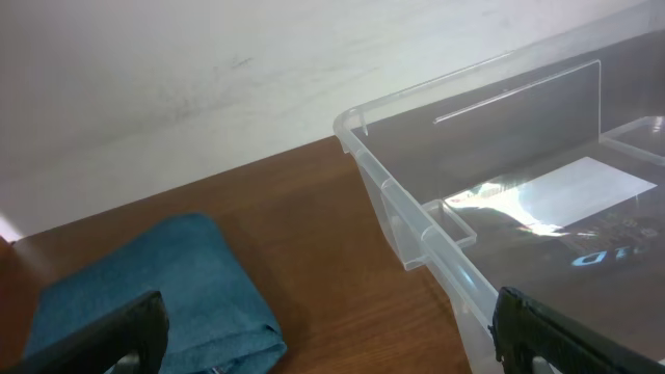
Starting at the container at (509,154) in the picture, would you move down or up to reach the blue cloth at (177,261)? down
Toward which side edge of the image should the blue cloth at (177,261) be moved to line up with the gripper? right
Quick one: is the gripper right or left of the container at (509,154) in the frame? left
